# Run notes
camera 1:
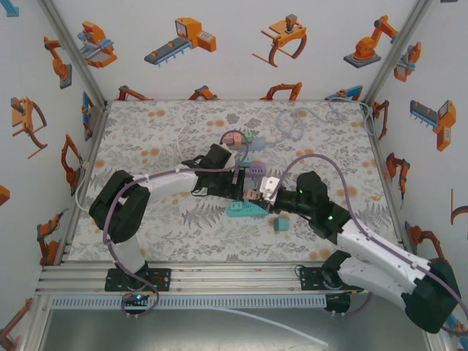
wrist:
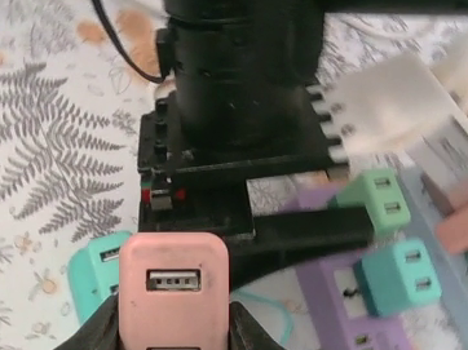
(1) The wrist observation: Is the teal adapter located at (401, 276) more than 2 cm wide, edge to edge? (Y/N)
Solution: Y
